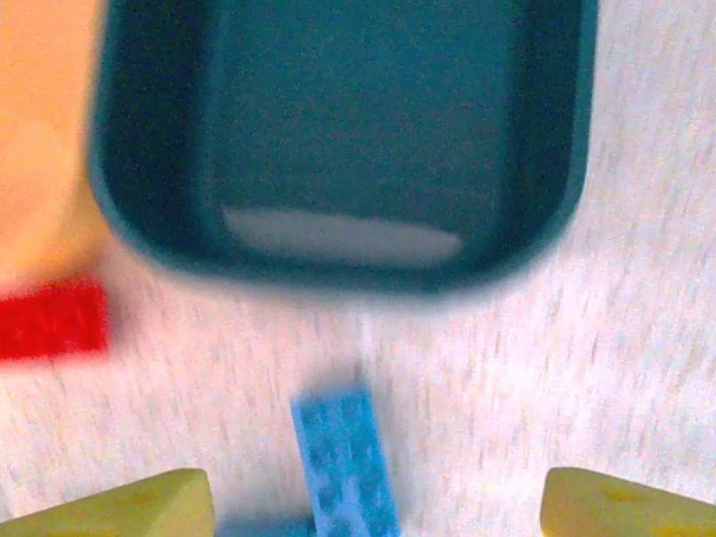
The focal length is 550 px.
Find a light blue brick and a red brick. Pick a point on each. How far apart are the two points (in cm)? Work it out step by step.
Light blue brick: pixel (344, 470), depth ~ 21.2 cm
Red brick: pixel (49, 320), depth ~ 22.1 cm
Offset in the image plane ~ 13.4 cm
Depth offset = 22.1 - 21.2 = 0.9 cm
Distance = sqrt(offset in the image plane**2 + depth offset**2) = sqrt(13.4**2 + 0.9**2) = 13.4 cm
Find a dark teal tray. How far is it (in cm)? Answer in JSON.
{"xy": [339, 134], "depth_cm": 24.3}
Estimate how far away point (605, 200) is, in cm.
23.7
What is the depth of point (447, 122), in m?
0.240
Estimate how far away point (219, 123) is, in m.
0.246
